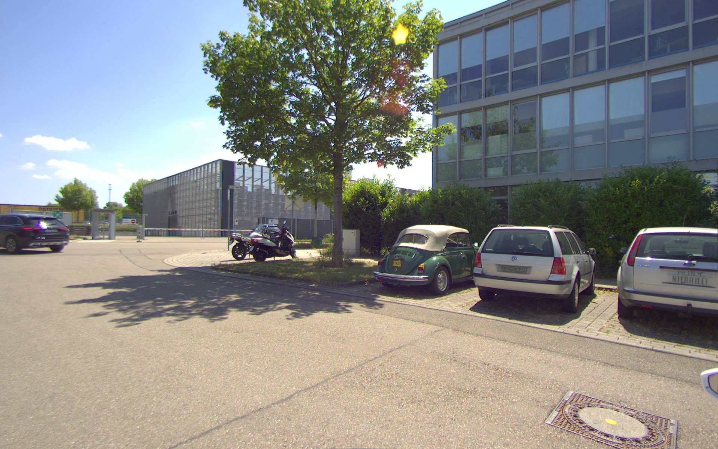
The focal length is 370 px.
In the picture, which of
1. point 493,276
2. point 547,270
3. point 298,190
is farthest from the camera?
point 298,190

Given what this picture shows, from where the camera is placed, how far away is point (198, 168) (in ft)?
159

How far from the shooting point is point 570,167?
14.8 meters

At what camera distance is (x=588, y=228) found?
11.2 m

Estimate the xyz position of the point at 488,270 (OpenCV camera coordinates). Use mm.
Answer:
(2259, 740, 6565)

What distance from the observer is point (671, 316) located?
20.1 ft

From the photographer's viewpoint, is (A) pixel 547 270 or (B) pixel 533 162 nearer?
(A) pixel 547 270

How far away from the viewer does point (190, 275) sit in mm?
9320

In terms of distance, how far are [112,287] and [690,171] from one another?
50.3 ft

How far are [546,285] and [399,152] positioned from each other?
24.2 ft

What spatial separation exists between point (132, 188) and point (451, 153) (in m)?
76.7

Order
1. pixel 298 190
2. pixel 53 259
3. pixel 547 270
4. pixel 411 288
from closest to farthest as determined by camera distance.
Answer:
pixel 547 270 → pixel 411 288 → pixel 53 259 → pixel 298 190

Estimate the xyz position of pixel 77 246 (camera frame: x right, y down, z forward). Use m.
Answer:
(-12.93, 0.83, 16.73)

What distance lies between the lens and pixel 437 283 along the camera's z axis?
25.6 feet

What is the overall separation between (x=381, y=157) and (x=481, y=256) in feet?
18.7

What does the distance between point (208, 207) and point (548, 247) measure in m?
45.7

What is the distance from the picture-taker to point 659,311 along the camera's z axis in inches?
254

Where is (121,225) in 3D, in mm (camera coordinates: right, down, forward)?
(-45952, -410, 70455)

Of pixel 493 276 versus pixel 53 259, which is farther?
pixel 53 259

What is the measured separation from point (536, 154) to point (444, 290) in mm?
10395

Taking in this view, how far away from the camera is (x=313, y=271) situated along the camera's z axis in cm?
923

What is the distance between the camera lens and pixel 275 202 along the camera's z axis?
49395 millimetres

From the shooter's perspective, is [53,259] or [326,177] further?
[326,177]
